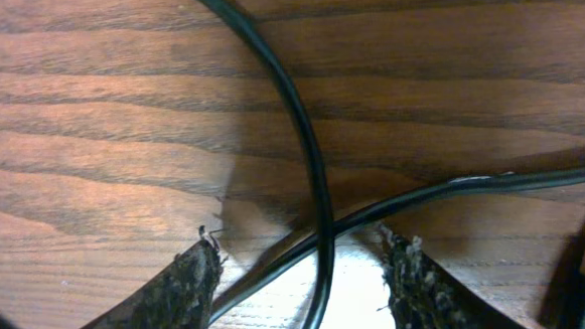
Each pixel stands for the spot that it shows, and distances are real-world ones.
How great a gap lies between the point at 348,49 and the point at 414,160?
0.116 ft

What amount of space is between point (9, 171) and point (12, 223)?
22mm

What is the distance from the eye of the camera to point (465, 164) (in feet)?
0.29

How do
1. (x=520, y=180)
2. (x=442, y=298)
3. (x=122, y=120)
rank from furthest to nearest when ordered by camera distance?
(x=122, y=120) → (x=520, y=180) → (x=442, y=298)

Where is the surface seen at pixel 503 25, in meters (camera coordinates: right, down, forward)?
(0.052, -0.034, 0.077)

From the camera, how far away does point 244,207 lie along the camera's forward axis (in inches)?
4.14

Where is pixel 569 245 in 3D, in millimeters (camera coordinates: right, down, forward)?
(75, 22, 87)

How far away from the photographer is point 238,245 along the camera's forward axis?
4.30 inches

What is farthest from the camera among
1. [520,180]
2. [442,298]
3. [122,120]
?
[122,120]

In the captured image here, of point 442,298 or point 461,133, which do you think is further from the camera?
point 461,133

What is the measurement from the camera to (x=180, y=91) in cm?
10.0

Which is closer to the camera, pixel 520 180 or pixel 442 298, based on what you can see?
pixel 442 298

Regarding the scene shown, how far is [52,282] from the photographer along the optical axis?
0.434ft

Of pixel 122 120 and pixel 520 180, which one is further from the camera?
pixel 122 120

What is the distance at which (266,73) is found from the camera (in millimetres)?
93

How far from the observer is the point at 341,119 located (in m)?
0.09

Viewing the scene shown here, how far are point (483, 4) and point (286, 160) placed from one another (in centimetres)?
6.5

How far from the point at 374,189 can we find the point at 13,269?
148mm

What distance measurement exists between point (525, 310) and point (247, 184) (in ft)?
0.29

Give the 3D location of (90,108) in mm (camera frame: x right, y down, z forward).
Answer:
(-67, -19, 108)

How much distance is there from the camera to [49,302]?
0.445ft

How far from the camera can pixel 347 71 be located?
8.8cm

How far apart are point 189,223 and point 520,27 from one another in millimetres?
110
